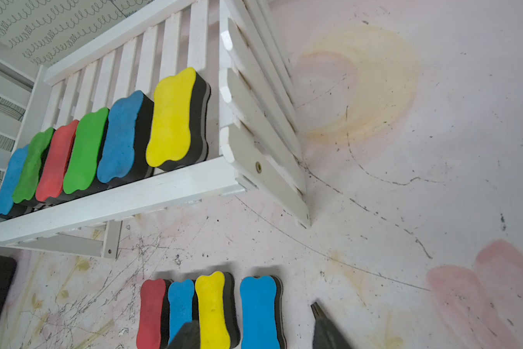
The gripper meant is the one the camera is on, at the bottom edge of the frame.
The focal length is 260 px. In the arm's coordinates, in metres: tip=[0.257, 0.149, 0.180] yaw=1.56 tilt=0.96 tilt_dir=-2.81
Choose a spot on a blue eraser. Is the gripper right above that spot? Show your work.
Blue eraser: at (263, 343)
Spot straight below the gripper: (334, 321)
Offset right in the picture ~ -0.061 m
Offset up in the picture ~ -0.018 m
Picture right, in the arm's axes = (cos(yaw), sin(yaw)) = (cos(1.56), sin(1.56)) = (0.011, 1.000)
Picture up, in the arm's axes = (-sin(yaw), cos(yaw)) = (-1.000, 0.011)
Move = offset right * picture right + offset up * picture up = -0.061 * (0.011, 1.000) + (-0.018) * (-1.000, 0.011) = (0.017, -0.061) m
Target = tip + move = (0.257, 0.149) + (0.017, -0.061) = (0.274, 0.088) m
Distance to move = sqrt(0.017**2 + (-0.061)**2) = 0.063 m
Lined up (within 0.02 m)? 0.063 >= 0.02, so no
